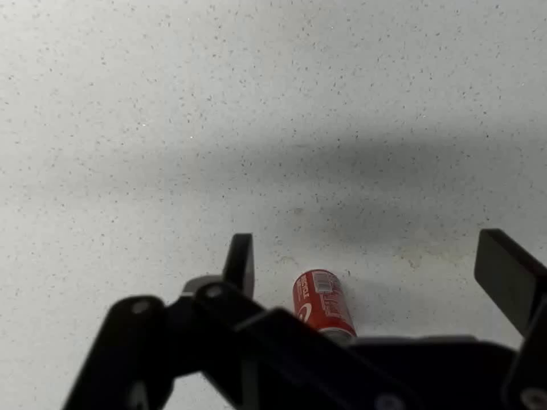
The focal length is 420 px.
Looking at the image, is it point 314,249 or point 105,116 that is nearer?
point 105,116

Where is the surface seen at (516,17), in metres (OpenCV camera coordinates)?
(0.228, -0.175, 0.380)

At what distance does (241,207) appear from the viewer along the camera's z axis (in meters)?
0.44

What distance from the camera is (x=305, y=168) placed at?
42.9 centimetres

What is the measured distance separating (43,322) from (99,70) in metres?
0.30

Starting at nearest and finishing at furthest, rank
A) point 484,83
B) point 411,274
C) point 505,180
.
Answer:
1. point 484,83
2. point 505,180
3. point 411,274

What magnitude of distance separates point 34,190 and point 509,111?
0.49 metres

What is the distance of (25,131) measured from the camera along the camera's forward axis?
0.41 m

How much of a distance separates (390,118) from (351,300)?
21.8cm

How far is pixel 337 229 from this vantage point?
1.502ft

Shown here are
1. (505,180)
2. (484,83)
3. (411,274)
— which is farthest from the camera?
(411,274)

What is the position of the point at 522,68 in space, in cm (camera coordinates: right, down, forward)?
(24.3, -13.4, 39.7)

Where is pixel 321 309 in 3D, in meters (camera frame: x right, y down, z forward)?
(0.047, 0.101, 0.403)

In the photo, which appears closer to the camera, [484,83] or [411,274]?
[484,83]

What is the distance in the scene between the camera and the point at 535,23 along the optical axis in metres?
0.38

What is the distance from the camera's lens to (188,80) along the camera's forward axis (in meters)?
0.39

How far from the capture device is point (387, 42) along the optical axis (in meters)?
0.39

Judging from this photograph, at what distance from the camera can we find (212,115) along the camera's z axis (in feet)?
1.33

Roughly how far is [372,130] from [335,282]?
0.17 meters

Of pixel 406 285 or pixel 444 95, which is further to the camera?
pixel 406 285

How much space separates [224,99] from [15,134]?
20.5cm

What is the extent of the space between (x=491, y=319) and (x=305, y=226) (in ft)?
0.89

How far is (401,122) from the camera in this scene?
1.358 feet
